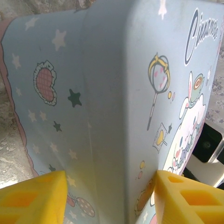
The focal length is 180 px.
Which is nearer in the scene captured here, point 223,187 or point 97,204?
point 97,204

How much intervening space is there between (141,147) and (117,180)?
0.01 metres

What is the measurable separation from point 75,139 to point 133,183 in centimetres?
2.8

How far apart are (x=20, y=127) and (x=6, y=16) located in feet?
0.19

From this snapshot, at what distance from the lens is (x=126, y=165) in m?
0.06

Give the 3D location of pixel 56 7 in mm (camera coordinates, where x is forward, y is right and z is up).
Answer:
(108, -34, 63)

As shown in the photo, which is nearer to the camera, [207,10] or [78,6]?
[207,10]

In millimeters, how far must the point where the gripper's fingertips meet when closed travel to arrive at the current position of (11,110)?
65

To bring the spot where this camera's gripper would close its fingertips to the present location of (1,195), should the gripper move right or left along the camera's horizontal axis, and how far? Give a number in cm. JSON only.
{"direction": "left", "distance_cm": 3.9}

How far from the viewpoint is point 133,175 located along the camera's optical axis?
0.219 feet

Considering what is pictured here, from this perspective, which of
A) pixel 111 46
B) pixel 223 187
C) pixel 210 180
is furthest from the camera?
pixel 223 187

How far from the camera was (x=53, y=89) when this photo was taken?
67mm

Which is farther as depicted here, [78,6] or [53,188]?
[78,6]

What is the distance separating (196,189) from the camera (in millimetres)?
71

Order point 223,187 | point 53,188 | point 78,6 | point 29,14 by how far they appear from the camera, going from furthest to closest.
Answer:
point 223,187 > point 78,6 > point 29,14 > point 53,188

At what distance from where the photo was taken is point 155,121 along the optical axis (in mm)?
71

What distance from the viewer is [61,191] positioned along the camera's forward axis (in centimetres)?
8.2

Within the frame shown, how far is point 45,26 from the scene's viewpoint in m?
0.06

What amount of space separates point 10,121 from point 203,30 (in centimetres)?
11.3

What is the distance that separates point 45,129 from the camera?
0.269ft

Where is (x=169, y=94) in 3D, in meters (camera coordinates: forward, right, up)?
(0.077, 0.024, 0.007)

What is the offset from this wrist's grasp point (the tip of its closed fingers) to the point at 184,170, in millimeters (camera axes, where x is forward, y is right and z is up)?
(121, 86, -33)

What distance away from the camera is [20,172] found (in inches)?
4.40

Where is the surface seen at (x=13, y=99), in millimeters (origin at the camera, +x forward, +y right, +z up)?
(91, -50, 7)

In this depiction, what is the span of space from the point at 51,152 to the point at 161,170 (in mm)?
54

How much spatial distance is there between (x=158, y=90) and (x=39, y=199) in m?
0.06

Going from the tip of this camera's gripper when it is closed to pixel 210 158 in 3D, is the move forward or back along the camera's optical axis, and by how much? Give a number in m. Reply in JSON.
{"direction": "forward", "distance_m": 0.116}
